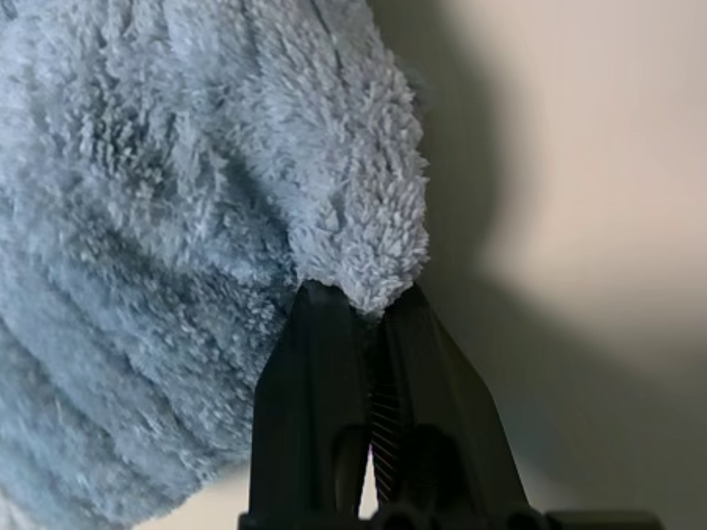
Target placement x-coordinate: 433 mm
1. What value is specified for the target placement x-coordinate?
The specified target placement x-coordinate is 433 mm.
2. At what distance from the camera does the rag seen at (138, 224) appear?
~5.2 inches
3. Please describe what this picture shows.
A black gripper pinches the edge of a fluffy, blue-grey cloth above a plain, pale surface.
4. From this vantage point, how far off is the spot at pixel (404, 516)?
~2.7 inches
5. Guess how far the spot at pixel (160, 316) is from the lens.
~5.2 inches
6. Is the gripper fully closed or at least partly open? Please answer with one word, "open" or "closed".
Open
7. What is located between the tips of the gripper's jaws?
Part of the fluffy fabric
